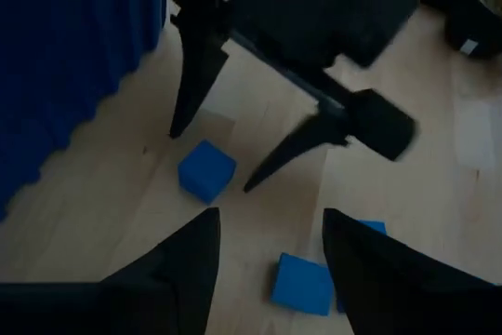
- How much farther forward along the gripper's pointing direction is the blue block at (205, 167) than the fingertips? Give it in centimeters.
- 10.4 cm
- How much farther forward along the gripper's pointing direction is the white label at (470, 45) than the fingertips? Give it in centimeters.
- 28.7 cm
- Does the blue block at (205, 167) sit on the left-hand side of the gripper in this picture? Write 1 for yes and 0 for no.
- 1
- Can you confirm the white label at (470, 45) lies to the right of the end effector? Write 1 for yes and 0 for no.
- 1
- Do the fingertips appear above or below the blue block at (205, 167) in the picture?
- below
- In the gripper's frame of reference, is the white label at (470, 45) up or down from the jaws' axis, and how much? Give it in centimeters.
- 7.4 cm up
